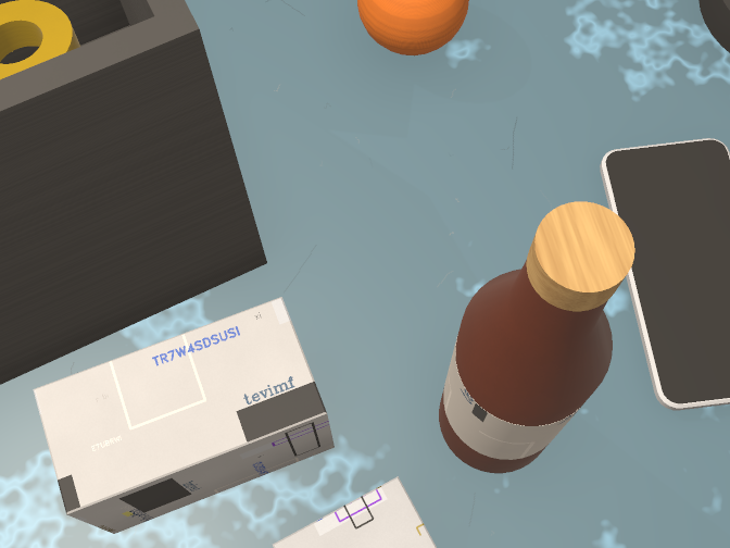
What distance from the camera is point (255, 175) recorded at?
554 mm

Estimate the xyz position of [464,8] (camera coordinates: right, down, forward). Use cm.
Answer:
(5.8, -15.6, 54.9)

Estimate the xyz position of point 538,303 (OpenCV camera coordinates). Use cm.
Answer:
(5.6, 1.0, 30.3)

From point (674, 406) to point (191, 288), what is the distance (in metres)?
0.266

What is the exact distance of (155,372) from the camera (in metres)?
0.426

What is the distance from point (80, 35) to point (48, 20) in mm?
81

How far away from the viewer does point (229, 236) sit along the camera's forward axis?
48.1 cm

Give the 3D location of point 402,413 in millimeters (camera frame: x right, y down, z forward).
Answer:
(20, 75, 500)

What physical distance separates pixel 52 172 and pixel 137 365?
0.107m

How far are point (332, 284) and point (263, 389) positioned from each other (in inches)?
4.65

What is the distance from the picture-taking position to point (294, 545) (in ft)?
1.469

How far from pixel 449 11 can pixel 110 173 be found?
0.246 m

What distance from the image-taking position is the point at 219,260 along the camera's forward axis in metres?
0.500

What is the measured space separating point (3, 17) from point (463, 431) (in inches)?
12.91

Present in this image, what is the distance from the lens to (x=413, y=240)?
53.7cm

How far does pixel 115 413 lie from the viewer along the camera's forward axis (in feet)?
1.376

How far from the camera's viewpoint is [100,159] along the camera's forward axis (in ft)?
1.209

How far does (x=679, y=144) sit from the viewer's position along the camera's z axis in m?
0.548
